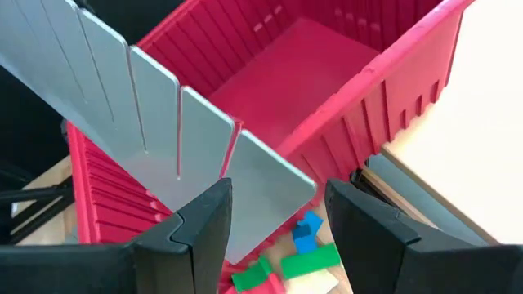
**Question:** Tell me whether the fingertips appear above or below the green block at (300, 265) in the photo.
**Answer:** above

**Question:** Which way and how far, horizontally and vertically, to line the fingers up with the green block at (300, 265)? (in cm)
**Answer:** right by 5.3 centimetres, down by 25.6 centimetres

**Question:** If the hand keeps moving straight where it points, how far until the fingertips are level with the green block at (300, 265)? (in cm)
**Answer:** 21.9 centimetres

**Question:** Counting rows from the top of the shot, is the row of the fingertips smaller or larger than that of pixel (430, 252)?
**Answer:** smaller

